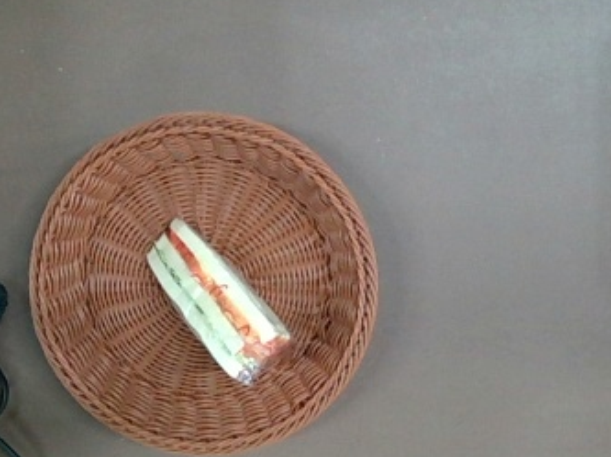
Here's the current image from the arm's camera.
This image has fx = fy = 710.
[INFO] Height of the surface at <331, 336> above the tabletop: 33 mm.
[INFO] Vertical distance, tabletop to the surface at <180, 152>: 27 mm.
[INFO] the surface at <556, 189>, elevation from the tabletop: 0 mm.
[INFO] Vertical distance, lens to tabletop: 641 mm.
